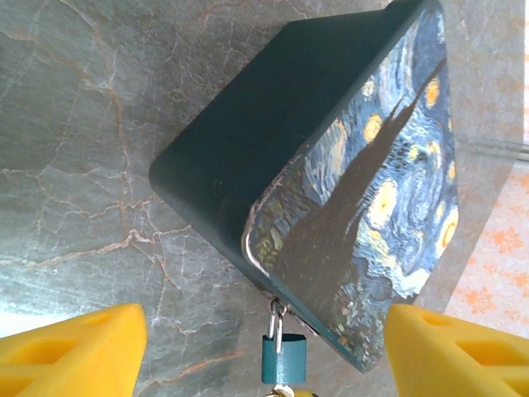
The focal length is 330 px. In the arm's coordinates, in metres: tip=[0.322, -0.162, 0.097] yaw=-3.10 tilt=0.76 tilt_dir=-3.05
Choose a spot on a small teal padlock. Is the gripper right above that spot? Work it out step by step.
Small teal padlock: pixel (283, 359)
Going straight down, the gripper lands at: (138, 222)
Offset right in the picture ≈ 0.043 m
Offset up in the picture ≈ -0.080 m
Picture right, in the arm's axes = (cos(yaw), sin(yaw)) = (cos(-3.10), sin(-3.10)) = (-0.999, -0.042)
Picture up, in the arm's axes = (-sin(yaw), cos(yaw)) = (0.042, -0.999)
Move = offset right × picture right + offset up × picture up = 0.043 × (-0.999, -0.042) + (-0.080) × (0.042, -0.999) = (-0.046, 0.078) m
New position = tip + move = (0.322, -0.162) + (-0.046, 0.078) = (0.276, -0.084) m
Length of the move = √((-0.046)² + 0.078²) = 0.091 m
Lined up (within 0.02 m)? 0.091 ≥ 0.02, so no
